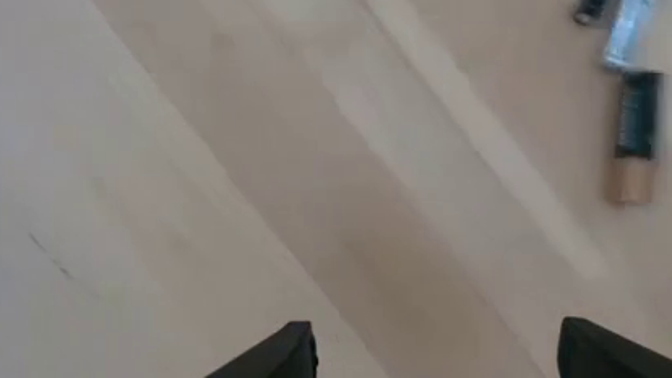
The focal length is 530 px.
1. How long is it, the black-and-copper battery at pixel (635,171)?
around 5 cm
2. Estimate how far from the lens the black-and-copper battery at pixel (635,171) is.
around 19 cm
